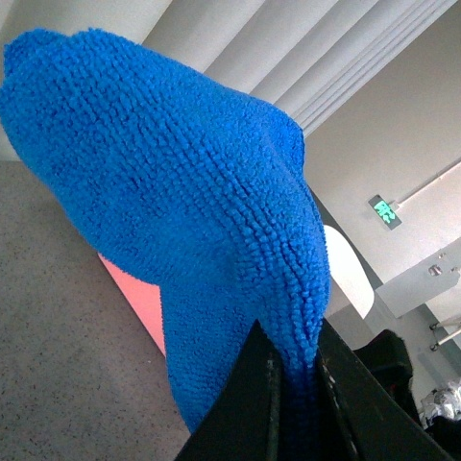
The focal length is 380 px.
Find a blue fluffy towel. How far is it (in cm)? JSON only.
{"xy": [174, 168], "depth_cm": 8.7}
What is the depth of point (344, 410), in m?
0.064
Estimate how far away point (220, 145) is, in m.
0.089
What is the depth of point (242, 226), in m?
0.083
